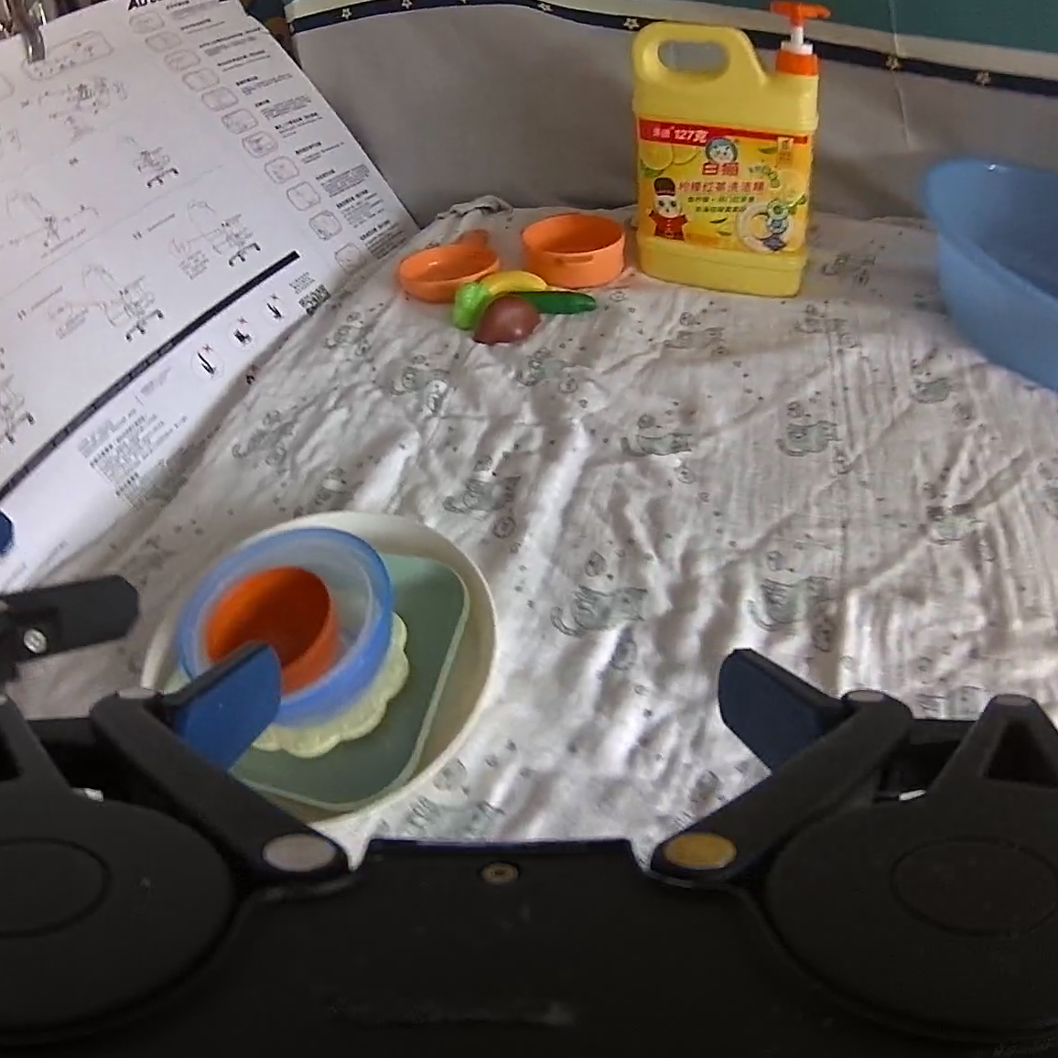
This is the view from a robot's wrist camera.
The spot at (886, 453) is 0 inches above the bed.
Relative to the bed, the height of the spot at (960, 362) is 0 inches.
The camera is 11 inches above the bed.
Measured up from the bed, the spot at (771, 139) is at 5 inches.
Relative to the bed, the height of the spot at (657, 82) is 7 inches.
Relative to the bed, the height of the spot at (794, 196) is 4 inches.
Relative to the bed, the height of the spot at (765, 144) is 5 inches.
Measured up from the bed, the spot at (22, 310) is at 5 inches.
